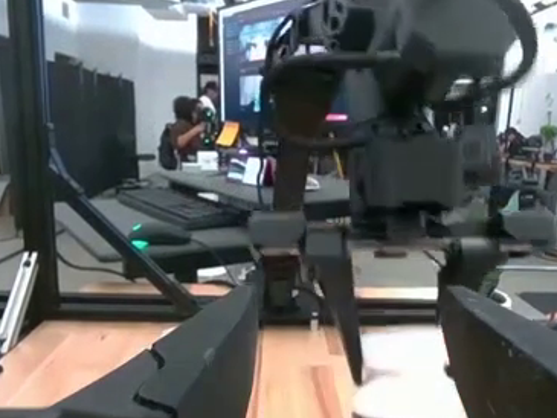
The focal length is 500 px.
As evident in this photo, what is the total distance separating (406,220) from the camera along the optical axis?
11.28 inches

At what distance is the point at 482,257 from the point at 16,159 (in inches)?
26.37

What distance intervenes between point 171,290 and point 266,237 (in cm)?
51.9

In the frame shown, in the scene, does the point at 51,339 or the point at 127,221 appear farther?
the point at 127,221

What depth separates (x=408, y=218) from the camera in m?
0.29

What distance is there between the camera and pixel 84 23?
490.4 centimetres

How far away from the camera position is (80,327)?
2.448 ft

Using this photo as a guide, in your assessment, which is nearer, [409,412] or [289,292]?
[409,412]

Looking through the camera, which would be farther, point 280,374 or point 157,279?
point 157,279

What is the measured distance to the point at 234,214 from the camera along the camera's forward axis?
1149 mm

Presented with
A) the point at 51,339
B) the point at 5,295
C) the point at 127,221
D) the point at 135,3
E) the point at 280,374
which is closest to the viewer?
the point at 280,374

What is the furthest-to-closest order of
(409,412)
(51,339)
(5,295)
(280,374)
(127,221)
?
(127,221), (5,295), (51,339), (280,374), (409,412)

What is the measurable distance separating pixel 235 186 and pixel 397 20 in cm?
102.2

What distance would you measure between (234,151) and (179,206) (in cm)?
33.1

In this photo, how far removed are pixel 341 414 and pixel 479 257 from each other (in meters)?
0.33

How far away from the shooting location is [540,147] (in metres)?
4.62

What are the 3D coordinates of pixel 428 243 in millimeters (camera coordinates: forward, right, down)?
(292, 90, 21)

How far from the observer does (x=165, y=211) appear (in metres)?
1.17

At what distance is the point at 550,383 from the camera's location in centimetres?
6.5

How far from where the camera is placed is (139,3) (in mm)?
4980

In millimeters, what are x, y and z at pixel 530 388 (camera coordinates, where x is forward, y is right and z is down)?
(70, 37, 26)

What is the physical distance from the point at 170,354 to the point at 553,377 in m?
0.05

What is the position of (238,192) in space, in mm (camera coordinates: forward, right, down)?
(1196, -93, -38)
